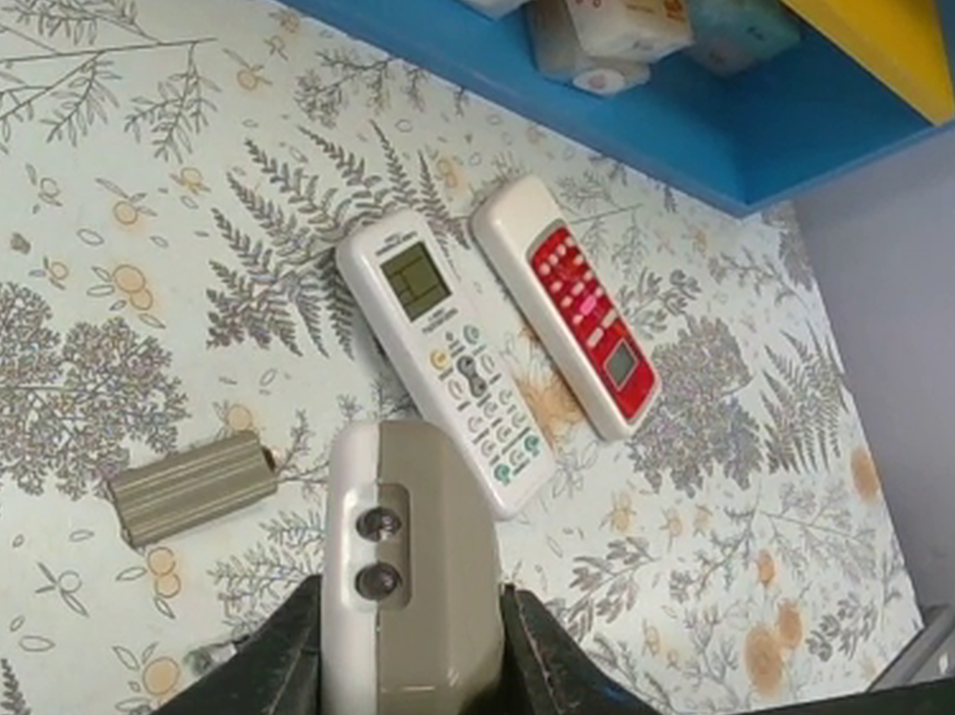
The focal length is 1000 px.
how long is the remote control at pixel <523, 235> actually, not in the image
132 millimeters

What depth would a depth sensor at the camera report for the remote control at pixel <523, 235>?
463 millimeters

